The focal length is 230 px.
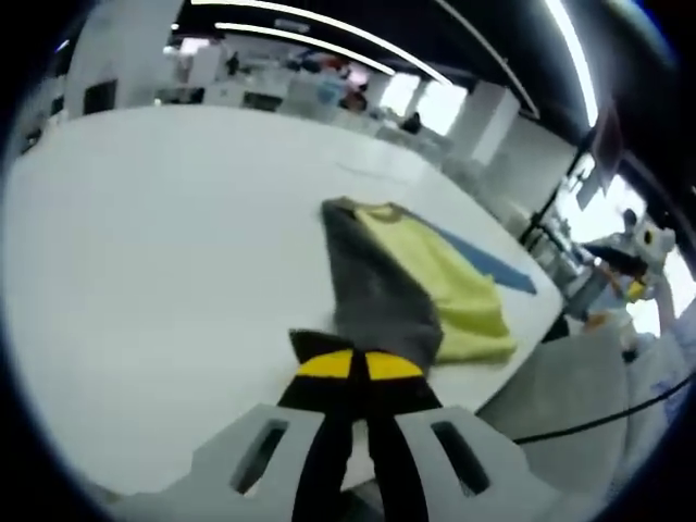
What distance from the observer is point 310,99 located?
152.2cm

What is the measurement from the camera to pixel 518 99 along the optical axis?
9.799 ft

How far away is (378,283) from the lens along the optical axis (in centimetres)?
26.6

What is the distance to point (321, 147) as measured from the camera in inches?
25.74

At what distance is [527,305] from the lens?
0.427m

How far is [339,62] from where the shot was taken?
453.1 cm

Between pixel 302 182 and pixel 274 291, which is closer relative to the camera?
pixel 274 291

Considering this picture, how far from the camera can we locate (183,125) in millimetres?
458

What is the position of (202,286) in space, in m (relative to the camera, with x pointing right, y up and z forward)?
(-0.149, -0.031, 0.186)

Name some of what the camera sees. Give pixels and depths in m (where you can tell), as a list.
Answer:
- garment [442, 273]: 0.359 m
- blue template [491, 260]: 0.510 m
- white tabletop [141, 239]

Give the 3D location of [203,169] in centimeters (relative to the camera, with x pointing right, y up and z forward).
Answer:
(-27.8, 15.5, 33.1)

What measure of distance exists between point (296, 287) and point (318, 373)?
16.0 centimetres

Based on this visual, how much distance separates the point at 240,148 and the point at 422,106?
5830 millimetres

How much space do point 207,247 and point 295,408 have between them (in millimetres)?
226

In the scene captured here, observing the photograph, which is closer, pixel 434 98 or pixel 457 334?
pixel 457 334

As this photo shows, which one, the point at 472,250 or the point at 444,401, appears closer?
the point at 444,401

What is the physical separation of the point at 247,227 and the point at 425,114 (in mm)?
5864

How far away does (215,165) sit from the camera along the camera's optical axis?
35.6 centimetres
